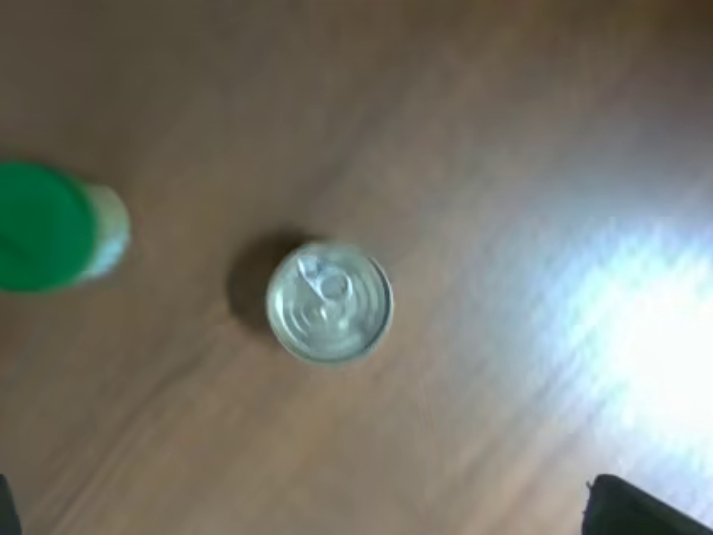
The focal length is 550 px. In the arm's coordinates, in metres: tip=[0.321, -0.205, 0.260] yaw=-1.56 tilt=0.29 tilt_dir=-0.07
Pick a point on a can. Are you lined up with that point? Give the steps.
Can: at (331, 290)
Going straight down, the gripper lands at: (298, 303)
Gap right in the picture ~ 0.019 m
Gap up in the picture ~ 0.008 m
Picture right, in the arm's axes = (cos(yaw), sin(yaw)) = (cos(-1.56), sin(-1.56)) = (0.011, -1.000)
Picture up, in the arm's axes = (-sin(yaw), cos(yaw)) = (1.000, 0.011)
Move = gap right * picture right + gap up * picture up = 0.019 * (0.011, -1.000) + 0.008 * (1.000, 0.011) = (0.008, -0.019) m
Goal = tip + move = (0.321, -0.205) + (0.008, -0.019) = (0.329, -0.224) m
Distance to move = sqrt(0.008**2 + (-0.019)**2) = 0.021 m
Lined up (within 0.02 m)? 0.021 >= 0.02, so no
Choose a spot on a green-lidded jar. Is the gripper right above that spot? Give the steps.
Green-lidded jar: at (36, 222)
Going straight down, the gripper lands at: (298, 303)
Gap right in the picture ~ -0.131 m
Gap up in the picture ~ 0.048 m
Picture right, in the arm's axes = (cos(yaw), sin(yaw)) = (cos(-1.56), sin(-1.56)) = (0.011, -1.000)
Picture up, in the arm's axes = (-sin(yaw), cos(yaw)) = (1.000, 0.011)
Move = gap right * picture right + gap up * picture up = -0.131 * (0.011, -1.000) + 0.048 * (1.000, 0.011) = (0.047, 0.132) m
Goal = tip + move = (0.321, -0.205) + (0.047, 0.132) = (0.368, -0.073) m
Distance to move = sqrt(0.047**2 + 0.132**2) = 0.140 m
Lined up (within 0.02 m)? 0.140 >= 0.02, so no
